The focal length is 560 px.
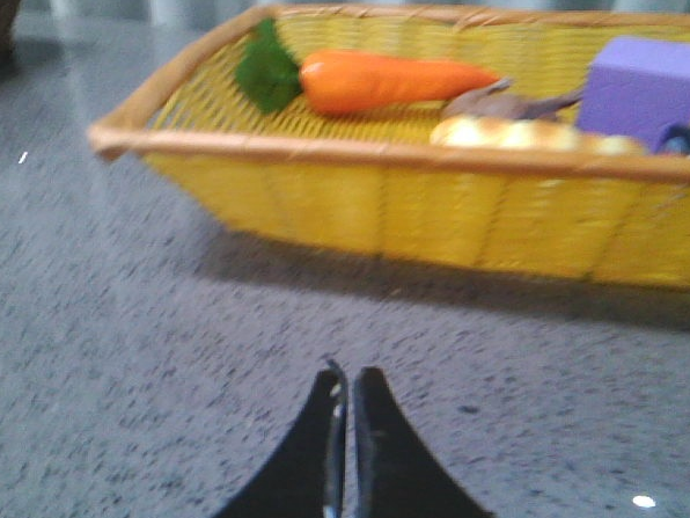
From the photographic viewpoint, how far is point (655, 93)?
1.040ft

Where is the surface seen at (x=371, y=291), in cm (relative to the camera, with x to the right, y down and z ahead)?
(1.1, 1.4, 24.5)

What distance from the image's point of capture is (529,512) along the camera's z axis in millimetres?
161

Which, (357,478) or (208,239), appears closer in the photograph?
(357,478)

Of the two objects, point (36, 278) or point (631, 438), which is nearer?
point (631, 438)

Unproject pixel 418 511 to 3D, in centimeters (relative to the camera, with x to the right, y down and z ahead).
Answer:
(0.9, 3.0, 6.8)

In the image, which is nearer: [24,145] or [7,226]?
[7,226]

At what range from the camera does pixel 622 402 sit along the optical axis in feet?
0.642

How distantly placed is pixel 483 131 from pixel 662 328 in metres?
0.133

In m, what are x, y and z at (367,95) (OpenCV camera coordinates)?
(0.016, -0.113, 0.392)

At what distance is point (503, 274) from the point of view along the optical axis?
258mm

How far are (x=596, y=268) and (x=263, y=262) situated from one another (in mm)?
145

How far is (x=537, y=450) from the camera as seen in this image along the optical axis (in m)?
0.178

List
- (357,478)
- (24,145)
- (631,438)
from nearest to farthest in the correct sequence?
1. (357,478)
2. (631,438)
3. (24,145)

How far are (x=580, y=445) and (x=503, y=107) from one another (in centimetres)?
23.6

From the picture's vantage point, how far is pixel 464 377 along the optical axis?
203mm

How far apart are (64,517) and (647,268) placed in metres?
0.223

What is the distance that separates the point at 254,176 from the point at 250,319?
0.185 ft

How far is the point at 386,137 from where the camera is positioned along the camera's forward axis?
380 millimetres

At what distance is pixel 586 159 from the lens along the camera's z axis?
0.188 m

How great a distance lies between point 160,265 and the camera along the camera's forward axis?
25.6 centimetres

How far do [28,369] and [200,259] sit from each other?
0.084 m

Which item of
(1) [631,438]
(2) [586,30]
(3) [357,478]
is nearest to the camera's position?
(3) [357,478]
